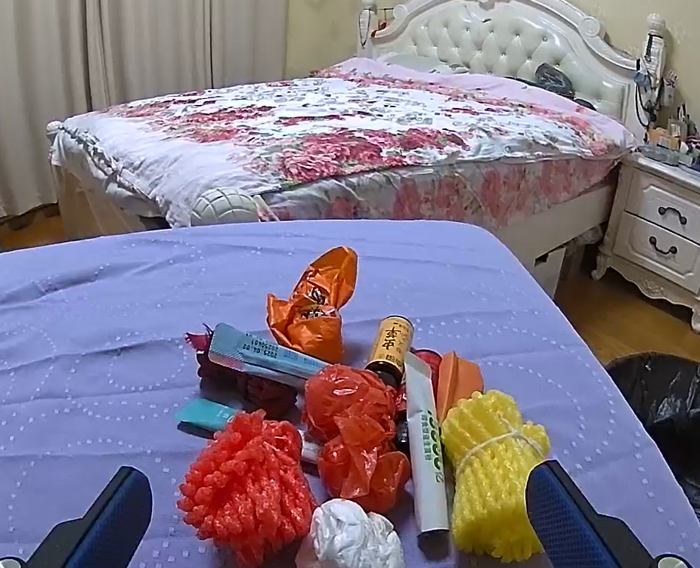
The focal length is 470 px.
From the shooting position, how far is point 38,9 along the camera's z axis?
1845mm

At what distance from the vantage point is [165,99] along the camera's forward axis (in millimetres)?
1687

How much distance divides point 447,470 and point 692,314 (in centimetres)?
195.5

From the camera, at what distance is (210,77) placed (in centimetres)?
279.1

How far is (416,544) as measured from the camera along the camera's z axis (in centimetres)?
18.4

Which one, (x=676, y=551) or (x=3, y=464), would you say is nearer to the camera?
(x=676, y=551)

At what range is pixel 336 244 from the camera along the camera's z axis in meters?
0.457

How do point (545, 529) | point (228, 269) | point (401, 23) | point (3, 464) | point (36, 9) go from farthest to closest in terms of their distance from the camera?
point (401, 23) > point (36, 9) > point (228, 269) > point (3, 464) > point (545, 529)

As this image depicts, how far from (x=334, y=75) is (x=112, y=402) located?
2.466m

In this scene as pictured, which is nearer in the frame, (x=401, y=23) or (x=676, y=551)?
(x=676, y=551)

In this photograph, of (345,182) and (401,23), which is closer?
(345,182)

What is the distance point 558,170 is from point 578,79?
1.048m

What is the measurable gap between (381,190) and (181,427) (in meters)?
0.622

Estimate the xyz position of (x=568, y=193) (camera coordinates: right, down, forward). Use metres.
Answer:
(0.681, -0.299, 1.330)

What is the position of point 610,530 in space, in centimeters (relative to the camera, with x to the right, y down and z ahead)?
(5.4, 4.8, 7.3)

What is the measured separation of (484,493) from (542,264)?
1376 millimetres

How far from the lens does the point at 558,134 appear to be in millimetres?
1275

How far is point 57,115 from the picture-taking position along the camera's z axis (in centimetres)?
221.5

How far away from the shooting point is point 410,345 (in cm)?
29.8

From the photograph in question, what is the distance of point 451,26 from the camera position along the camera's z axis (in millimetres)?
2288

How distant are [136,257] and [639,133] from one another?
2117 millimetres

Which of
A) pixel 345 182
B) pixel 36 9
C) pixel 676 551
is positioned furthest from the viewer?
pixel 36 9

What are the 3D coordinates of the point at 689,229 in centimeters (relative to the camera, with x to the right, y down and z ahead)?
(127.9, -25.2, 140.9)
